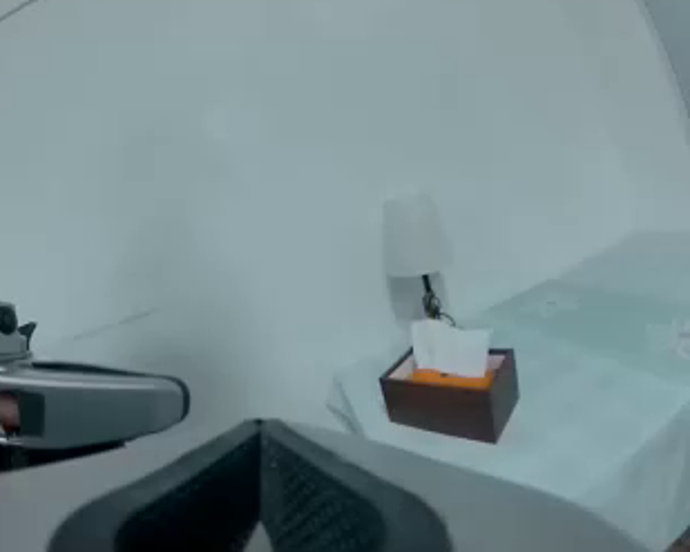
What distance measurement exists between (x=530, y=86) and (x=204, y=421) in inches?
55.46

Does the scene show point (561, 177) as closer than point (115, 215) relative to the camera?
No

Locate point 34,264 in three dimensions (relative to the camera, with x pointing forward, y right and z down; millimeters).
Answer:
(662, -819, -16)

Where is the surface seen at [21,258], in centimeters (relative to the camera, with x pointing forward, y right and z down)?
(64.8, -86.4, -3.4)

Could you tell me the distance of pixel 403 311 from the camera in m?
0.926

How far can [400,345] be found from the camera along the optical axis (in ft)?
3.028

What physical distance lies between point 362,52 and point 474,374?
2.733 feet

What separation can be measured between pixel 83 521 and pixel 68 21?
1.206 meters

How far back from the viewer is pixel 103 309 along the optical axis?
72.7 cm

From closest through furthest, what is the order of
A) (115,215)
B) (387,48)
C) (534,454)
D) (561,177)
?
1. (534,454)
2. (115,215)
3. (387,48)
4. (561,177)

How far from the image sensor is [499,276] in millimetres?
993

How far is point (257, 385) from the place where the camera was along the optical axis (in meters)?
0.847

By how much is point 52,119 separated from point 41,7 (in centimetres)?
41.2

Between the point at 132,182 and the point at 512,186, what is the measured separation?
1068 mm

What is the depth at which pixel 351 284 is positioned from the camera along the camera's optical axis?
0.882 m

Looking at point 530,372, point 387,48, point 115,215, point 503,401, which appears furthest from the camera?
point 387,48

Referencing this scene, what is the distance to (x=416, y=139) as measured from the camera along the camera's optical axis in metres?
0.892

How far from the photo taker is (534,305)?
35.72 inches

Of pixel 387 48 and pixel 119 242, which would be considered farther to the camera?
pixel 387 48

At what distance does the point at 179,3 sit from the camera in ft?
2.258

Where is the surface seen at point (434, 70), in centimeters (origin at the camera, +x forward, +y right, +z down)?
(89.1, 28.1, -58.1)

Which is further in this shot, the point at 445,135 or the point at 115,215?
the point at 445,135

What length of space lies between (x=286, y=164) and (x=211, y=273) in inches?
13.30
